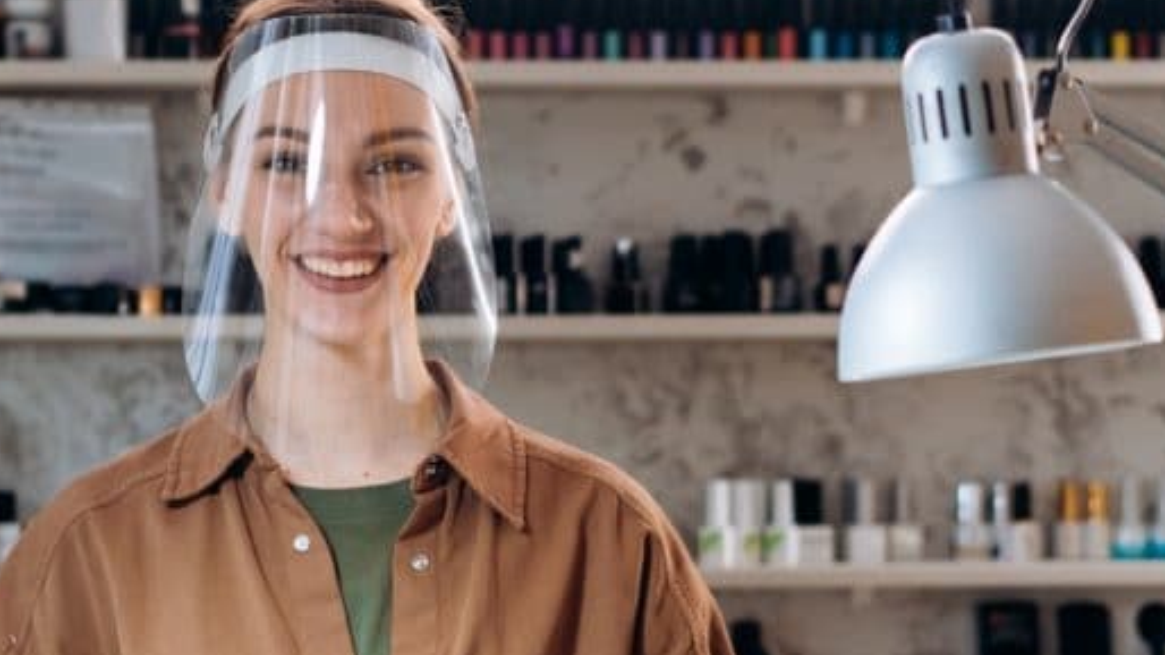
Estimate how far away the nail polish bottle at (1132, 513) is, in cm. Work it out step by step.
Edges: (1129, 477), (1129, 559)
Real size: about 13.1 cm
Size in the image = 559 - 477 = 82 px
Focal length: about 2530 px
Distance from the camera = focal length * real size / size in the image = 2530 * 13.1 / 82 = 404.2 cm
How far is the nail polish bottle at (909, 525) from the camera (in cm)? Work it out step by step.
Edges: (907, 479), (906, 562)
Real size: about 13.1 cm
Size in the image = sqrt((907 - 906)^2 + (562 - 479)^2) = 83 px
Distance from the camera = focal length * real size / size in the image = 2530 * 13.1 / 83 = 399.3 cm
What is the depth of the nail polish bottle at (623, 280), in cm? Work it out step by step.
Edges: (630, 237), (618, 314)
Real size: about 12.2 cm
Size in the image = sqrt((630 - 618)^2 + (314 - 237)^2) = 78 px
Distance from the camera = focal length * real size / size in the image = 2530 * 12.2 / 78 = 395.7 cm
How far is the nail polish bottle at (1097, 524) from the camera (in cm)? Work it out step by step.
Edges: (1099, 480), (1099, 560)
Real size: about 12.7 cm
Size in the image = 560 - 480 = 80 px
Distance from the camera = focal length * real size / size in the image = 2530 * 12.7 / 80 = 401.6 cm
